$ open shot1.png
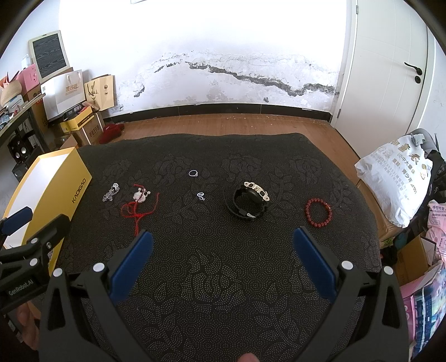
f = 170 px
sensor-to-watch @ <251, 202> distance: 0.31 m
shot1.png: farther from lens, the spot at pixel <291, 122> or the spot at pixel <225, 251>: the spot at pixel <291, 122>
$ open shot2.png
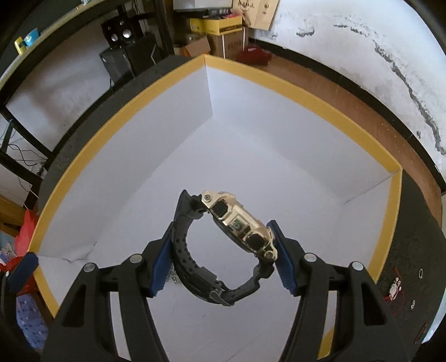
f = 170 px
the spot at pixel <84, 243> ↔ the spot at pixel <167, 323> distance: 0.14 m
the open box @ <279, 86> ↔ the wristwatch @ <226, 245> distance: 0.17 m
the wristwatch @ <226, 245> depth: 0.18 m
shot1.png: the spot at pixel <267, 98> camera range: 1.43 m
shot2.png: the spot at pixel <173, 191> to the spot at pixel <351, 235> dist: 0.20 m
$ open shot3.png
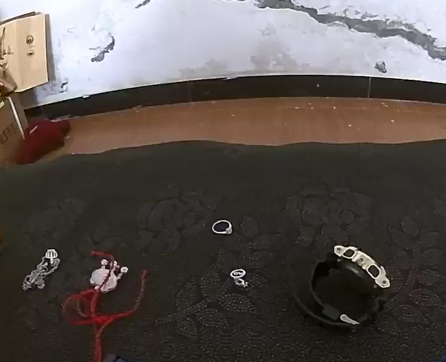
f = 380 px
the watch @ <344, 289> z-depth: 0.27 m
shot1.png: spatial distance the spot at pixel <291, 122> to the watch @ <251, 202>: 1.41 m
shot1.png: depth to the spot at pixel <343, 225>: 0.27 m
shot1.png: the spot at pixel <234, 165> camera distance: 0.39 m
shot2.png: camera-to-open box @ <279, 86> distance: 0.13 m
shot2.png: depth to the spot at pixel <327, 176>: 0.17 m
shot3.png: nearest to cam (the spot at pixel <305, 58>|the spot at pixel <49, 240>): the spot at pixel <49, 240>
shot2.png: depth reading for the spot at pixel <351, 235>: 0.13 m
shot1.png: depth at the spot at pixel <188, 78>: 1.27 m
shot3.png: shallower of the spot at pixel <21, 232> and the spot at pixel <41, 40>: the spot at pixel <21, 232>
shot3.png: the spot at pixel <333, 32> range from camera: 1.41 m
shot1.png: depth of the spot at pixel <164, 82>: 1.27 m
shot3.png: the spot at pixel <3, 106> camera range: 1.37 m
